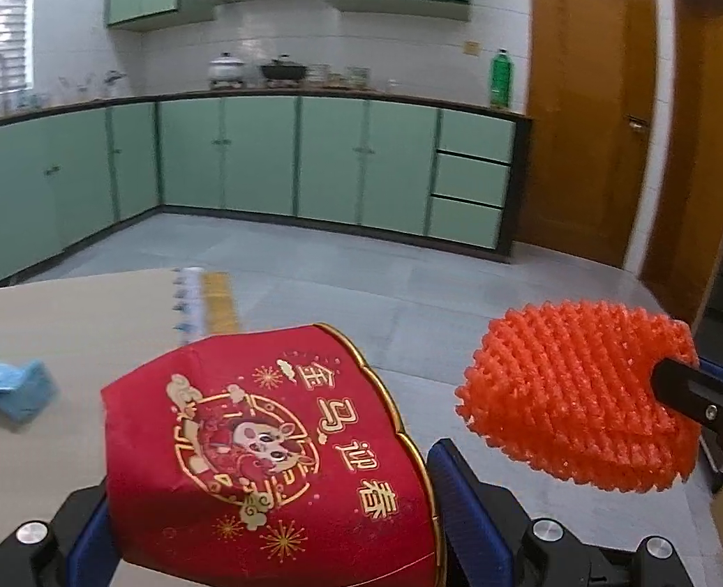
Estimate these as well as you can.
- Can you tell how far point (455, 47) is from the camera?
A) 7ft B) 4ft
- A
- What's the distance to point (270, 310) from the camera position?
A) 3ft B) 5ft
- B
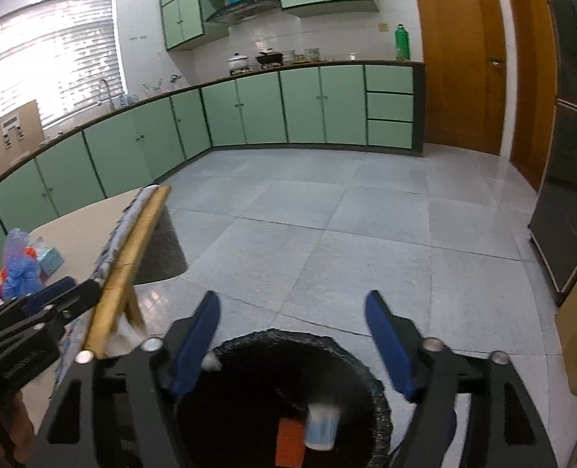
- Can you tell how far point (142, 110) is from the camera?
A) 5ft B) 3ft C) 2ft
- A
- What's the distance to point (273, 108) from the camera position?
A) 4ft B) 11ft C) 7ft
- C
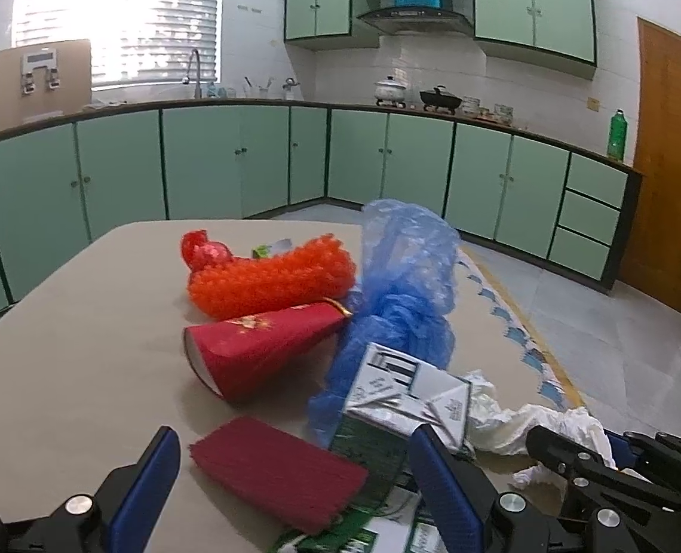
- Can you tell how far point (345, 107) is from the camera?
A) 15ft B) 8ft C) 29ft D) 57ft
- B
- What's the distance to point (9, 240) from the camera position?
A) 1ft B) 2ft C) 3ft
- C
